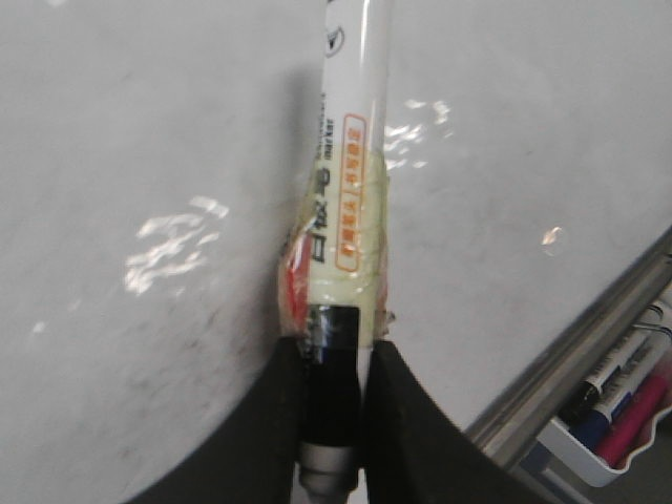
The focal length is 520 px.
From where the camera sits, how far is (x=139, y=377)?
0.116 metres

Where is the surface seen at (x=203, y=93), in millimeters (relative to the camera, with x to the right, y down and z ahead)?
(-33, -34, 130)

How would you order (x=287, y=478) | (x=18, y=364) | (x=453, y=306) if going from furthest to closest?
1. (x=453, y=306)
2. (x=18, y=364)
3. (x=287, y=478)

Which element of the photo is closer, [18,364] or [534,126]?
[18,364]

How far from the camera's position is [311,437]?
0.097 meters

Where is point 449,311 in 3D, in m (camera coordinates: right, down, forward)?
(0.038, 0.027, 0.172)

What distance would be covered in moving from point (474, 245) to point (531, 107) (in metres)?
0.067

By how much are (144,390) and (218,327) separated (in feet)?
0.070

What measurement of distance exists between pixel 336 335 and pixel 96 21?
87mm

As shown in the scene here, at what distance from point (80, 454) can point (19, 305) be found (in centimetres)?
3.4

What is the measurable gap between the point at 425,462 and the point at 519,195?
14.8 centimetres

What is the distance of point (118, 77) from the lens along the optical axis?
11.9cm

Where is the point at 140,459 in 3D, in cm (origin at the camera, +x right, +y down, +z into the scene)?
(-4.3, 5.0, 11.5)

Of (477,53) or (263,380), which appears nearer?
(263,380)

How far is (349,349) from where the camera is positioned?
0.327ft

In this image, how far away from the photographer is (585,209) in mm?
224

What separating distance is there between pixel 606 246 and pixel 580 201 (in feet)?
0.086

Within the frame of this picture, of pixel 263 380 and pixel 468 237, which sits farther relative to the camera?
pixel 468 237

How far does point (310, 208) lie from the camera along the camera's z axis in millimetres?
107

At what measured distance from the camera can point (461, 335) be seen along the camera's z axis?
17.4 cm

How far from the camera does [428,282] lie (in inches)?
6.62

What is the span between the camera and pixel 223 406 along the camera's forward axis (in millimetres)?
126

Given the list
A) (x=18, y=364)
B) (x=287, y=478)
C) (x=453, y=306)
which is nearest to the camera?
(x=287, y=478)
